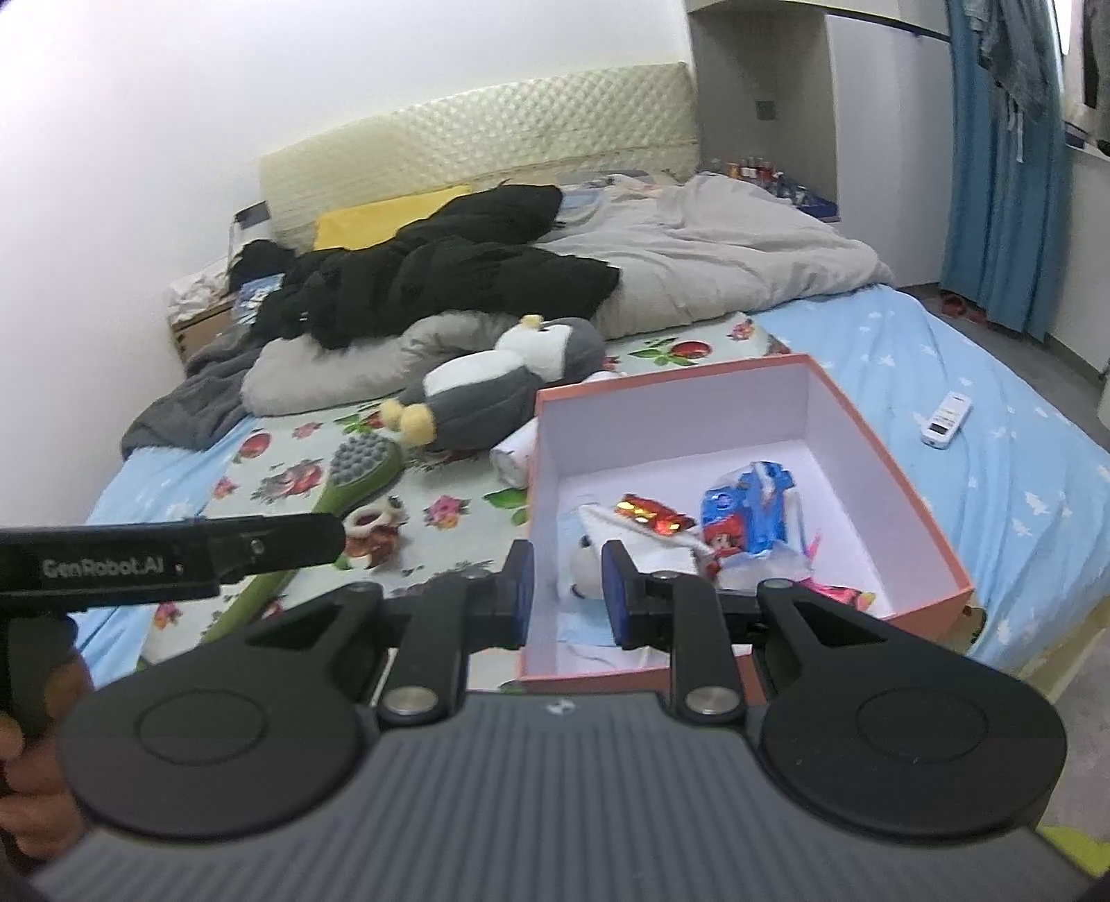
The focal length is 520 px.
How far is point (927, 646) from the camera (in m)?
0.063
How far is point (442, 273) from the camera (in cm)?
82.0
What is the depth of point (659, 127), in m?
1.824
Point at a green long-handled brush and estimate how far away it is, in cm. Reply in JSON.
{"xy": [352, 472], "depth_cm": 62.6}
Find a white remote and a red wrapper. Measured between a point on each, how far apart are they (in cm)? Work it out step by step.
White remote: at (945, 419), depth: about 54.0 cm
Red wrapper: at (651, 512), depth: about 42.9 cm
Offset in the image plane: about 43.6 cm
Depth offset = 54.0 - 42.9 = 11.1 cm
Distance = sqrt(offset in the image plane^2 + depth offset^2) = sqrt(43.6^2 + 11.1^2) = 45.0 cm
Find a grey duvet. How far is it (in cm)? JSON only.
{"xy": [714, 257], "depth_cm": 94.5}
